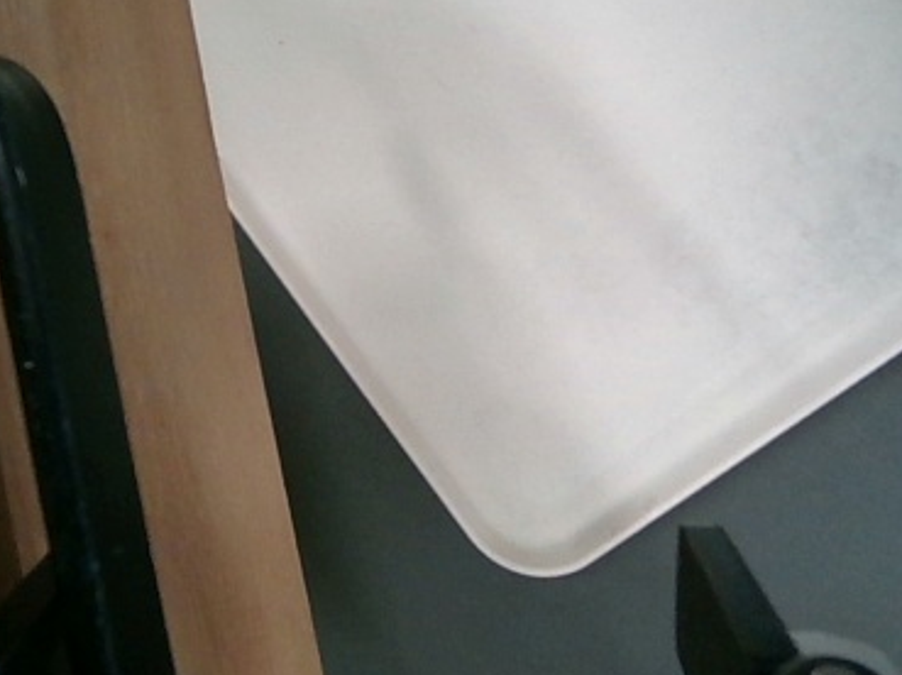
Q1. Which way should you move, and how far in each direction, so you point directly at the handle at (47, 343)?
A1. left 1.6 inches; up 1.7 inches

Q2. Let me know the depth of the handle at (47, 343).
A2. ~4.7 inches

